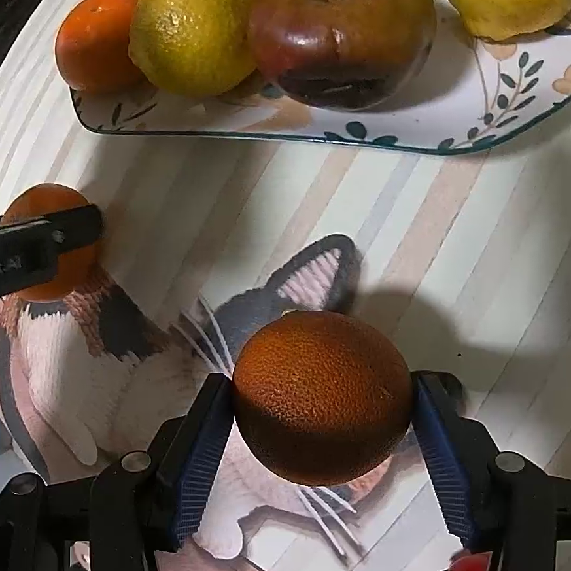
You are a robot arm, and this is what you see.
What's nearer the camera in this picture, the patterned oval plate or the brown fruit at [322, 409]?

the brown fruit

Any idea how wide the brown fruit at [322, 409] is in cm?

4.7 cm

What's the spatial distance between the brown fruit at [322, 409] and the patterned oval plate at [478, 93] in cm?

12.9 cm

